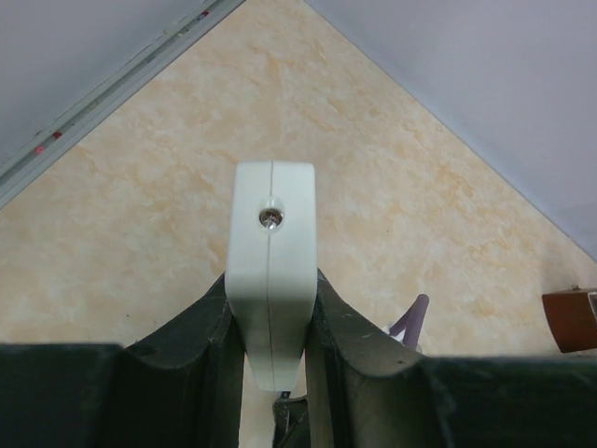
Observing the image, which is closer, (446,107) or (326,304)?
(326,304)

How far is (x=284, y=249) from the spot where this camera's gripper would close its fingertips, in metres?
0.059

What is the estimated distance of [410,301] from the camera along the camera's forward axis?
1.843 ft

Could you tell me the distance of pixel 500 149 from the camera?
2.353 feet

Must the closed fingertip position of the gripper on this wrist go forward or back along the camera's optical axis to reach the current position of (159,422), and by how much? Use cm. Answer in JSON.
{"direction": "back", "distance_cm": 9.9}

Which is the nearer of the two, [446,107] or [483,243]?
[483,243]

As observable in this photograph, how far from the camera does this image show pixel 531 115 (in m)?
0.648

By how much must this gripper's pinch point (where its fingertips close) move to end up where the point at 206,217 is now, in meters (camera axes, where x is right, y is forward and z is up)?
(-0.100, 0.323, 0.028)

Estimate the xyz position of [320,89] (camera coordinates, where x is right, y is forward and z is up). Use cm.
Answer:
(3.2, 61.5, 20.4)

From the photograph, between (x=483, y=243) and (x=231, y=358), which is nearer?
(x=231, y=358)

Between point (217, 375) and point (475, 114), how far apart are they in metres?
0.714

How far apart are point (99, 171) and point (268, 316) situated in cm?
40.5

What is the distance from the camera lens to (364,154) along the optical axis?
0.611 meters

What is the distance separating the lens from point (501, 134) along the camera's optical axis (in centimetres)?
69.4

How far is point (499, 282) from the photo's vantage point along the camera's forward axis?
64.8cm

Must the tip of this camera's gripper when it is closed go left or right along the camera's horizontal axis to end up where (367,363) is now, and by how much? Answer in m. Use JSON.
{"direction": "right", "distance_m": 0.023}

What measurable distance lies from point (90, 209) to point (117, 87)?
161 mm

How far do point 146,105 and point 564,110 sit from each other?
596 millimetres

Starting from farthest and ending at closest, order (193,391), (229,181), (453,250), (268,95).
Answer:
1. (453,250)
2. (268,95)
3. (229,181)
4. (193,391)

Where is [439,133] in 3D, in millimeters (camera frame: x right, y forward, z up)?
(240, 702, 155)

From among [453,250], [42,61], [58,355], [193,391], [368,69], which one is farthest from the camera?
[368,69]

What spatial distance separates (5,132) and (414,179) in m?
0.540

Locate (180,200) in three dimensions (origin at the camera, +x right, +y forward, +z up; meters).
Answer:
(-0.139, 0.464, 0.028)

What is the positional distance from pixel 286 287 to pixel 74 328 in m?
0.368

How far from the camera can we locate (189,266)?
0.445 metres

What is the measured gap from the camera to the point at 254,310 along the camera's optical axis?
9.8 cm

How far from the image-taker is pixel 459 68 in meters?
0.642
